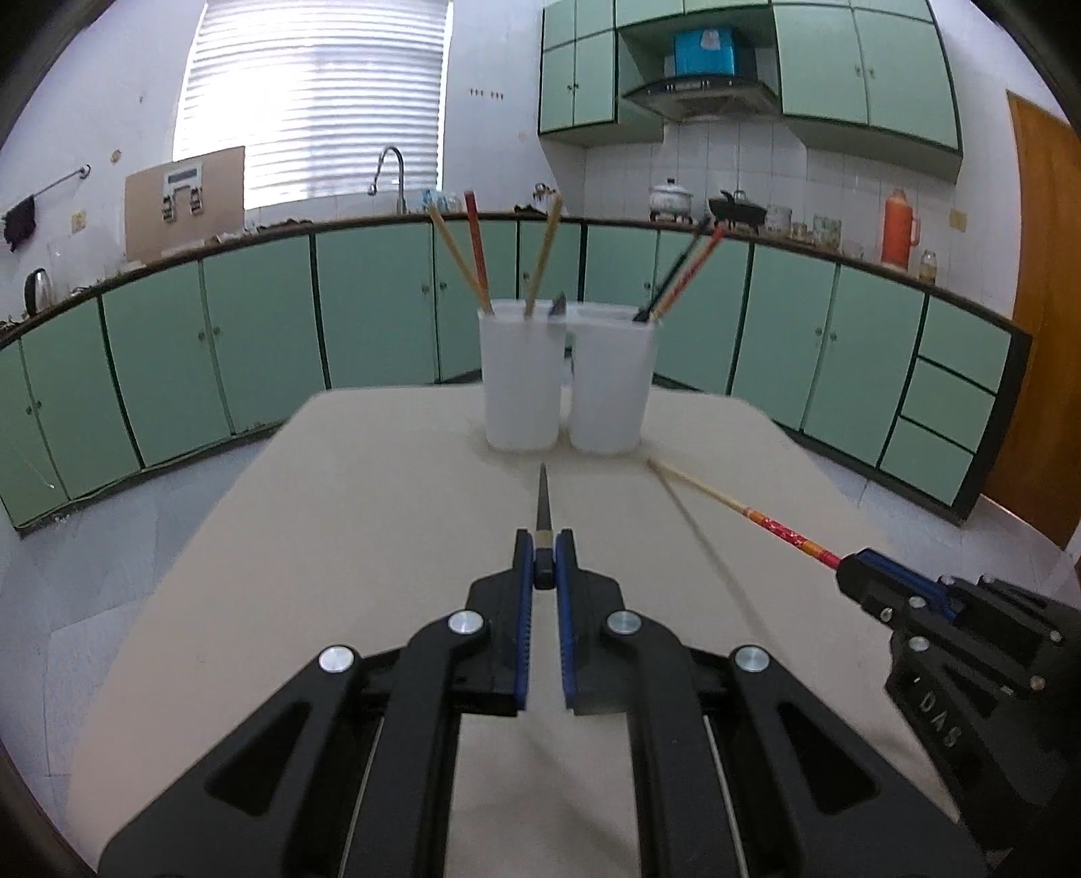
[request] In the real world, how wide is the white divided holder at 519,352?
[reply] 65 mm
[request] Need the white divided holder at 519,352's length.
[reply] 138 mm
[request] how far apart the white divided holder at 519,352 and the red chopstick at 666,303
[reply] 123 mm
